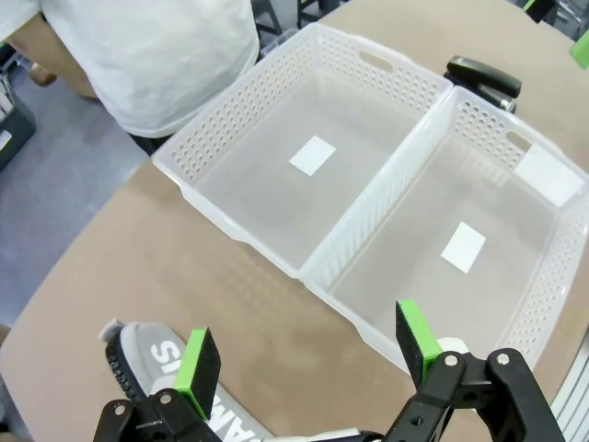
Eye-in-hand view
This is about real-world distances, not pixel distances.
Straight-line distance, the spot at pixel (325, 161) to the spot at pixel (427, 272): 18.5 cm.
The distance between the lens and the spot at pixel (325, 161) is 41.7 cm.
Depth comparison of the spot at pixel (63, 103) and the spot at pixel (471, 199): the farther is the spot at pixel (63, 103).
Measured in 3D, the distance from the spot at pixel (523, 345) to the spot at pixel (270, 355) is 25.3 cm.
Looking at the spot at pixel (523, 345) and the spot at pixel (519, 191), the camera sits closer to the spot at pixel (523, 345).
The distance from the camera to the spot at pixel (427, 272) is 34.5 cm.
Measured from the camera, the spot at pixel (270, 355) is 31.9 cm away.
